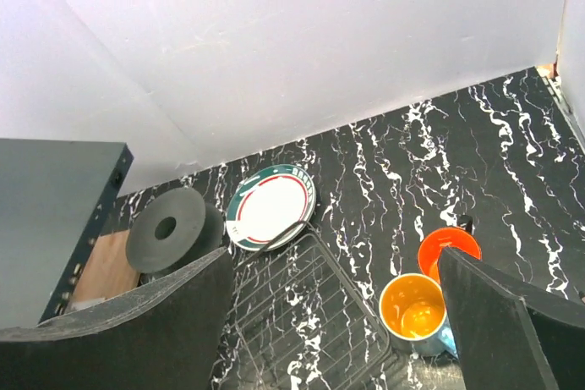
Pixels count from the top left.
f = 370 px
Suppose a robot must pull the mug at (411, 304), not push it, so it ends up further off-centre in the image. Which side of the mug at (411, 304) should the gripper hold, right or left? Right
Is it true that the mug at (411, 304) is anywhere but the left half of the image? Yes
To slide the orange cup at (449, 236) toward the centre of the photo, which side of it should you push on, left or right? Right
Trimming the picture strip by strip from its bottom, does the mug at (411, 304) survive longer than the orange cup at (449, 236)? No
